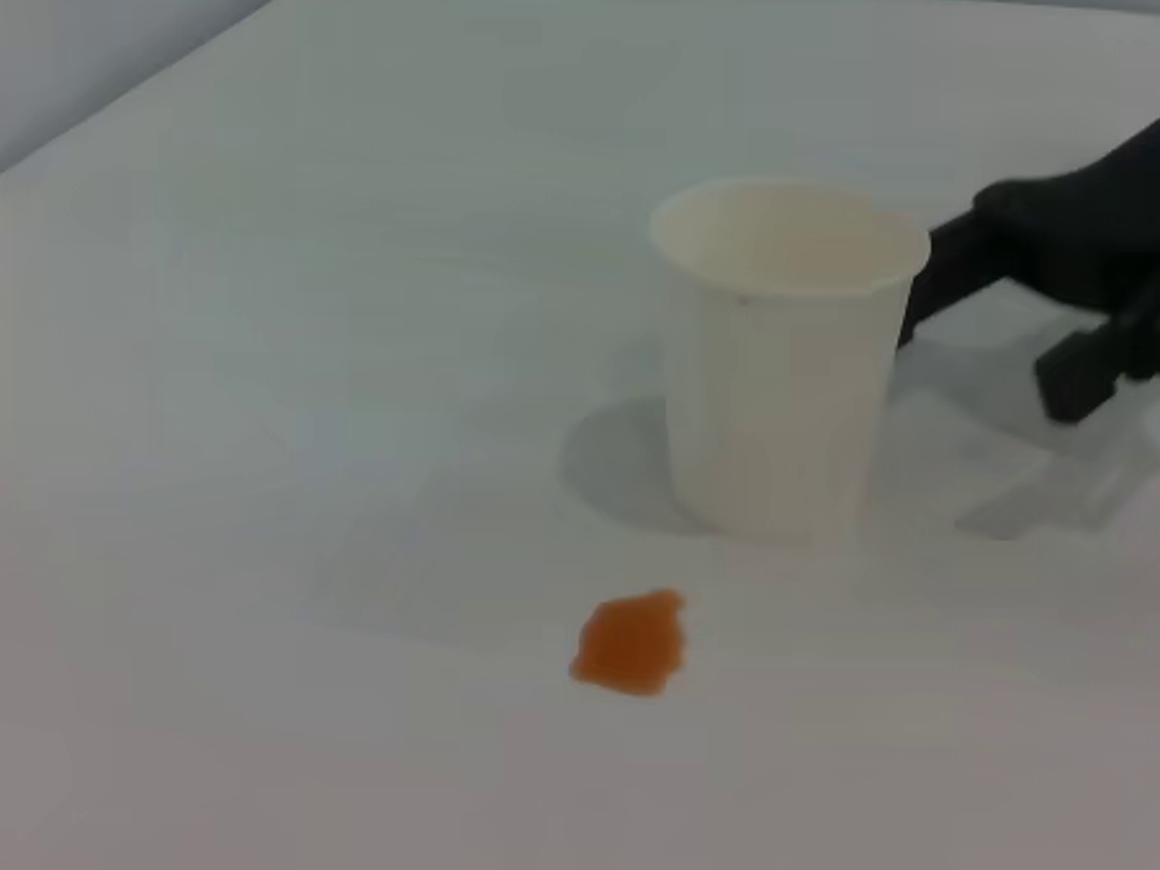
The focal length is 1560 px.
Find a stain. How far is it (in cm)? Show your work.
Location: (628, 652)
Edges: (580, 643), (682, 643)
Apparent size = 682 − 580 = 102 px
Actual size ≈ 2.5 cm
Depth = focal length × actual size ÷ apparent size = 1560 × 2.5 ÷ 102 = 38.2 cm
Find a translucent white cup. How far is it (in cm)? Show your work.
Location: (744, 369)
Edges: (714, 525), (804, 184)
Apparent size = √((804 − 714)² + (525 − 184)²) = 353 px
Actual size ≈ 9.8 cm
Depth = focal length × actual size ÷ apparent size = 1560 × 9.8 ÷ 353 = 43.3 cm
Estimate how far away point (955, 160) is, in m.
0.67
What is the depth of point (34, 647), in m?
0.39
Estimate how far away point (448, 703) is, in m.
0.37
